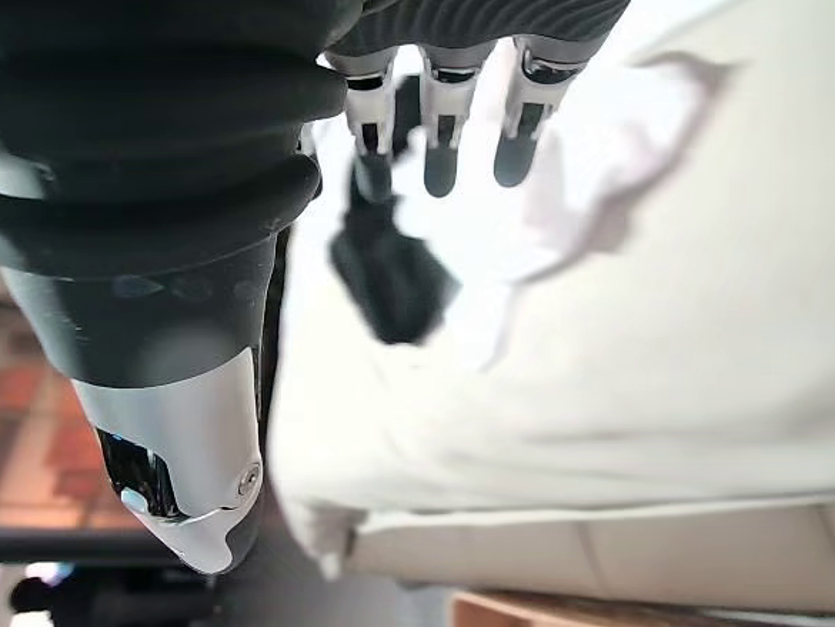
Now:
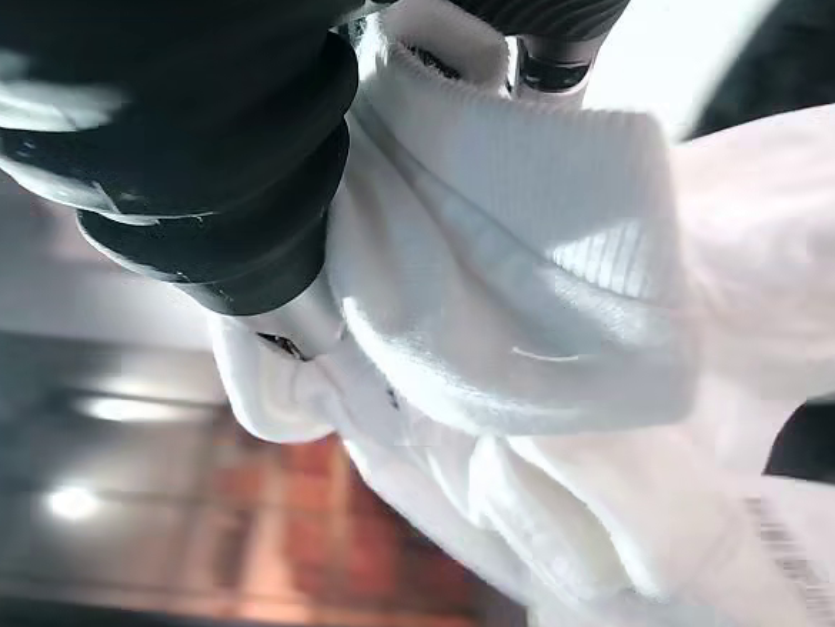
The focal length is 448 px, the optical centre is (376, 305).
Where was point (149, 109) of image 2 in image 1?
on the gripper
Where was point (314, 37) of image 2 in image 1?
on the gripper
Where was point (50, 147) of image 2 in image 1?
on the gripper
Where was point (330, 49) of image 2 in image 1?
on the gripper
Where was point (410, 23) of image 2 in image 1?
out of view
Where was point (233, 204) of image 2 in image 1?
on the gripper
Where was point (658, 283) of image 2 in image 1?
out of view
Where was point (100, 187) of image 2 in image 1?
on the gripper
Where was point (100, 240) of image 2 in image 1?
on the gripper
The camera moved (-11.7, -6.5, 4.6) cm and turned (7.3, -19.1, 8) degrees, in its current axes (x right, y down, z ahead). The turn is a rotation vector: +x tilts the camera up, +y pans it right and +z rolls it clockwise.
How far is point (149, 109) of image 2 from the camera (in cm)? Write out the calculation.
Match in image 1: it moves with the camera, so can't triangulate
Estimated depth ≈ 5.0 cm
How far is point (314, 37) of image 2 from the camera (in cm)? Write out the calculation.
Match in image 1: it moves with the camera, so can't triangulate
Estimated depth ≈ 5.4 cm
